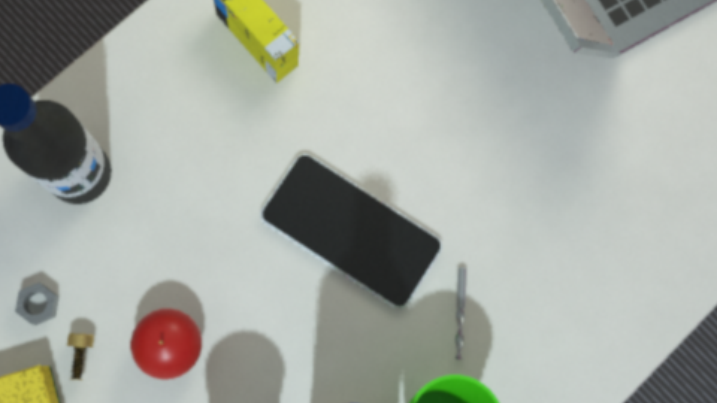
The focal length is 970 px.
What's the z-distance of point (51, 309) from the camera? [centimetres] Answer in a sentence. Looking through the camera, point (51, 309) is about 84.6 cm away.
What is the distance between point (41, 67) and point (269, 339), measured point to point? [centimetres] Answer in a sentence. The Euclidean distance from point (41, 67) to point (269, 339) measures 110.9 cm.
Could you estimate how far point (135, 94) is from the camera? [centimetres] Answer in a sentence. From the lens, point (135, 94) is about 90.2 cm away.
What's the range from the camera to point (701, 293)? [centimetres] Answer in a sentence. The estimated depth of point (701, 293) from the camera is 90.9 cm.
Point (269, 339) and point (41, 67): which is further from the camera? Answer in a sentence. Comparing point (41, 67) and point (269, 339), the more distant object is point (41, 67).
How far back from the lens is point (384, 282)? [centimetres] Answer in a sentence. The z-distance from the camera to point (384, 282) is 88.1 cm.
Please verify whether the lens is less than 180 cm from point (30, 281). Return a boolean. true
